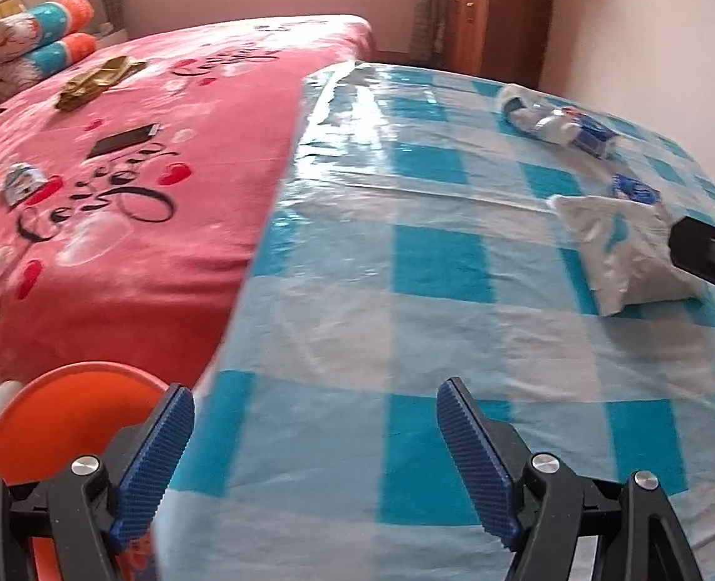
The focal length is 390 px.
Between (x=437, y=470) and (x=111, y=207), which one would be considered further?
(x=111, y=207)

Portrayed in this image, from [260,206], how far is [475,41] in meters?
1.63

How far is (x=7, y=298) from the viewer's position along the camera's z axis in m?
0.31

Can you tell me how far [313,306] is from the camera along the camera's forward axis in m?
0.19

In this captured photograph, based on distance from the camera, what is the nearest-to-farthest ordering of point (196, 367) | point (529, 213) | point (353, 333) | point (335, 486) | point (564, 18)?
point (335, 486) < point (353, 333) < point (529, 213) < point (196, 367) < point (564, 18)

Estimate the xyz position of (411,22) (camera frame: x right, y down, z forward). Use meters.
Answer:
(0.425, -1.830, 2.169)

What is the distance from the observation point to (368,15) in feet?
7.04

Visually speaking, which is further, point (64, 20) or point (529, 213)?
point (64, 20)

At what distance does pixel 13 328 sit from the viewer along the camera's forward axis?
0.31 meters

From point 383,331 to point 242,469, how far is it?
8.8 centimetres

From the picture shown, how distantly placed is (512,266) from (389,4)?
267.4 cm

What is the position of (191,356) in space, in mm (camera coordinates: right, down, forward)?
(-142, 58, 307)

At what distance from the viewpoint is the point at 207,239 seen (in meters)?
0.36

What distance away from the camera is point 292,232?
0.22 metres

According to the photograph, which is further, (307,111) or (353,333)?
(307,111)

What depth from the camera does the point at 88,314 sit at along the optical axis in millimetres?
303

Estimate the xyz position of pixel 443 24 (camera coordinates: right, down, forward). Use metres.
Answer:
(0.603, -1.695, 2.000)

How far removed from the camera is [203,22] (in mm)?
2122

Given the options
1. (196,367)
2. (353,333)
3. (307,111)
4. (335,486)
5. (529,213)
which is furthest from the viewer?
(307,111)

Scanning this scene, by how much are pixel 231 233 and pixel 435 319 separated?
257 millimetres

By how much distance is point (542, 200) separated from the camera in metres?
0.27

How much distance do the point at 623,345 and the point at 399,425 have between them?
145 mm

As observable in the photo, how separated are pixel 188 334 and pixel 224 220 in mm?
138
